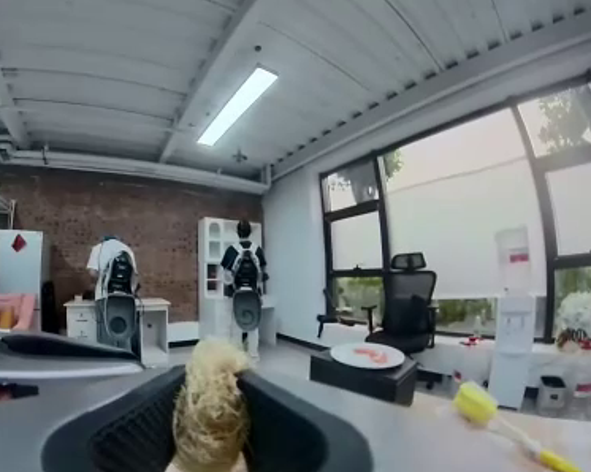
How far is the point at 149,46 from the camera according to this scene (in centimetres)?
144.9

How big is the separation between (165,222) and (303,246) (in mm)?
2157

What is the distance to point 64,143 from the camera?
2.166 metres

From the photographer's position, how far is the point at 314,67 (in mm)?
2133

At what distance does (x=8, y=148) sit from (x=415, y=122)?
15.927 ft

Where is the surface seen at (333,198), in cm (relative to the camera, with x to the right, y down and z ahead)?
(58.9, -56.7, 378.0)

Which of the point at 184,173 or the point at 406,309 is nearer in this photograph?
the point at 406,309

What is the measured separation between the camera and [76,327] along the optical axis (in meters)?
1.760

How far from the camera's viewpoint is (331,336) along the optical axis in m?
3.193

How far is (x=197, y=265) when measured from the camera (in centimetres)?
342.6

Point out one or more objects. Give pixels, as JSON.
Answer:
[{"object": "tan scrubber", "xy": [213, 422]}]

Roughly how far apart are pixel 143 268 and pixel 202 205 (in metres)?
1.407

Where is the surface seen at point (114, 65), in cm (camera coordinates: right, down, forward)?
(-148.4, -162.1, 148.2)

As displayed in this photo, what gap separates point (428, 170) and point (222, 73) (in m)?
2.471

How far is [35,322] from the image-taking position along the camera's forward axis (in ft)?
4.497

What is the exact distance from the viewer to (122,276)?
179.5 centimetres

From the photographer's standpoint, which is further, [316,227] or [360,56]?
[316,227]
